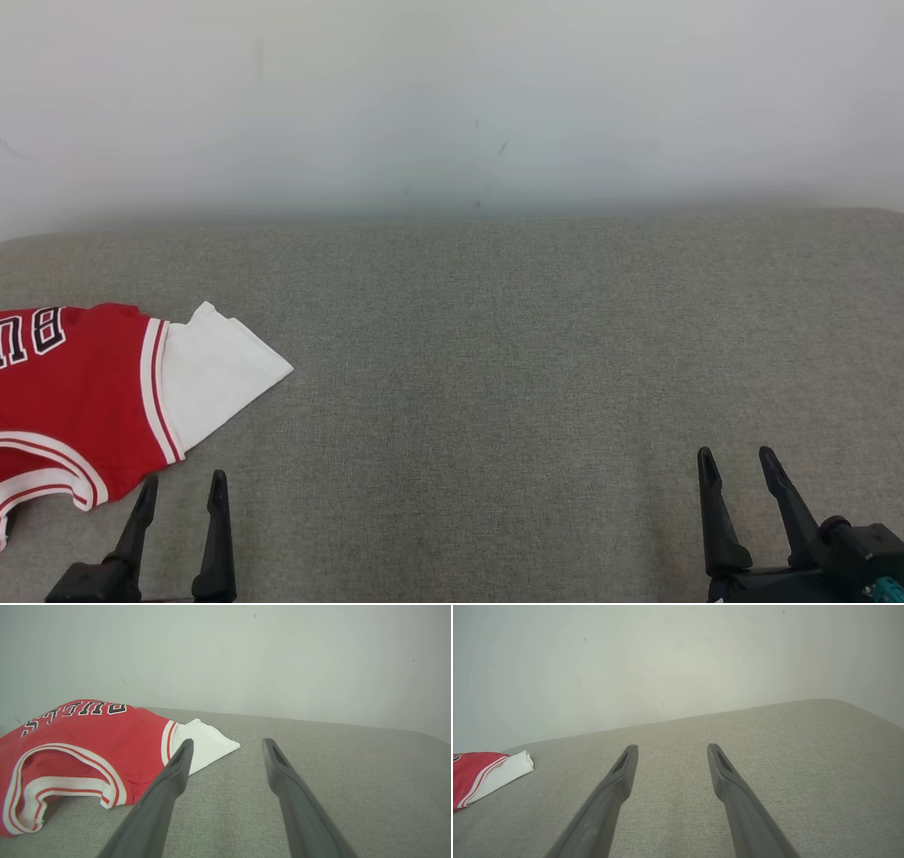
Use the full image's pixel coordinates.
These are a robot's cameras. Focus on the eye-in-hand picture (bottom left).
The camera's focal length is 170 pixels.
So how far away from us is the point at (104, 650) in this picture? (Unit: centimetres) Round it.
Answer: 51 centimetres
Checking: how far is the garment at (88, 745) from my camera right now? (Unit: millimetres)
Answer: 209 millimetres
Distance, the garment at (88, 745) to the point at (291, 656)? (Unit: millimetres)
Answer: 575 millimetres
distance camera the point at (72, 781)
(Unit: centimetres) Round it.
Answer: 19 centimetres
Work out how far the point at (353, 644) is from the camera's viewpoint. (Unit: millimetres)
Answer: 523 millimetres
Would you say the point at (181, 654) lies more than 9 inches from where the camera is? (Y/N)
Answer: Y
